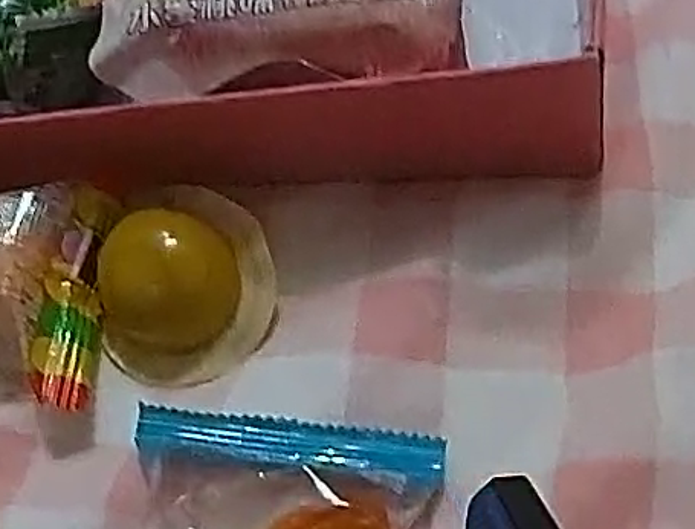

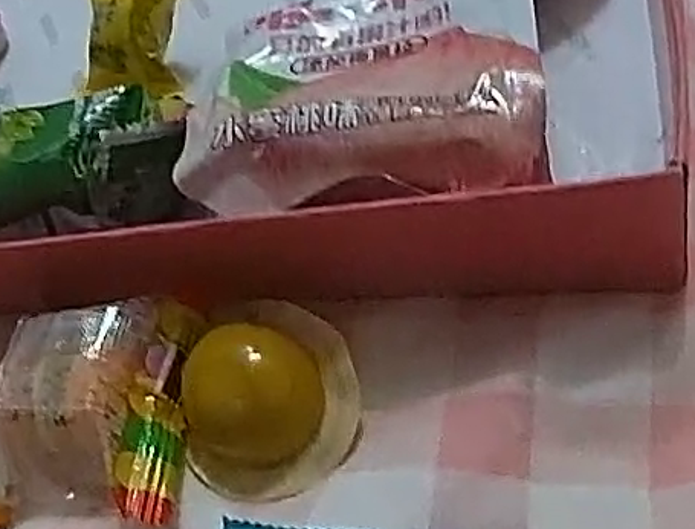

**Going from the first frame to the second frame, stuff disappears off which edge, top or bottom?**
bottom

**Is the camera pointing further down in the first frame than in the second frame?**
yes

